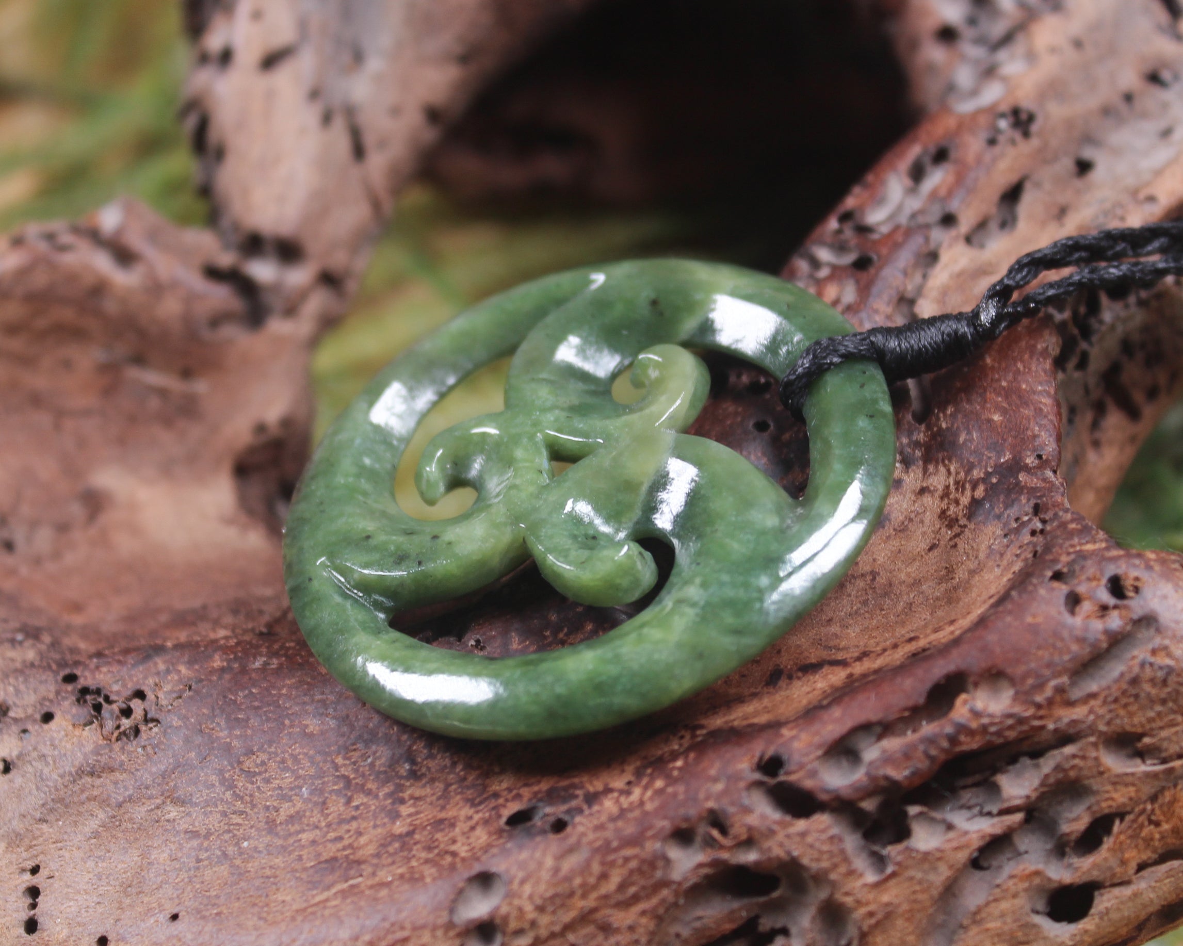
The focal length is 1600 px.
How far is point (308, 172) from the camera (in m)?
0.16
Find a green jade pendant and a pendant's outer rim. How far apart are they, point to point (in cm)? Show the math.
Green jade pendant: at (587, 502), depth: about 11.1 cm
Pendant's outer rim: at (620, 653), depth: about 10.3 cm
Gap across the image: about 1.0 cm
Depth gap = 11.1 - 10.3 = 0.8 cm
Distance = sqrt(gap across the image^2 + depth gap^2) = sqrt(1.0^2 + 0.8^2) = 1.3 cm
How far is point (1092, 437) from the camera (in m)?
0.13
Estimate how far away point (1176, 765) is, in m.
0.10
